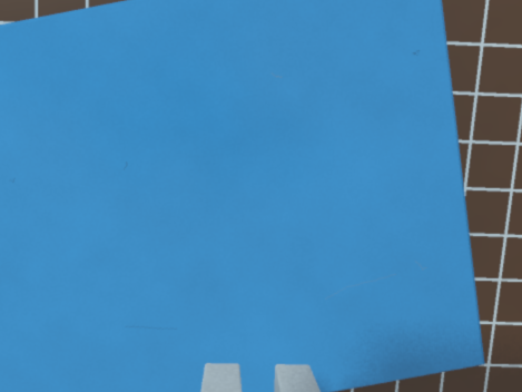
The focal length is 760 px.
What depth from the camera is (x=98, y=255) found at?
0.22m

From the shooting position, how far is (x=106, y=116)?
0.21m

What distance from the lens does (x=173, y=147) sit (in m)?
0.21

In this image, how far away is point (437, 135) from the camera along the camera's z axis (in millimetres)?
219

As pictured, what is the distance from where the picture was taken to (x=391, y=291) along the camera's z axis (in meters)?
0.23

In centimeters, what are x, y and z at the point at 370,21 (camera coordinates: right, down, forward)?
(3.0, -4.8, 21.0)

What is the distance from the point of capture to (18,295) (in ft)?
0.72

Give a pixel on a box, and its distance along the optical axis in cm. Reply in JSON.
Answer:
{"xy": [133, 214], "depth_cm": 21.6}

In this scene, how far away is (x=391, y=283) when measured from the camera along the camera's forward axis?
0.23m

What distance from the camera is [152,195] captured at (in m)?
0.22

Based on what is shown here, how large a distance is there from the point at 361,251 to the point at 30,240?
97 mm

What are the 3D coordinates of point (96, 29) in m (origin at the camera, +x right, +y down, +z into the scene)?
(-0.045, -0.046, 0.203)

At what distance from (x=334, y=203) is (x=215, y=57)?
0.178ft
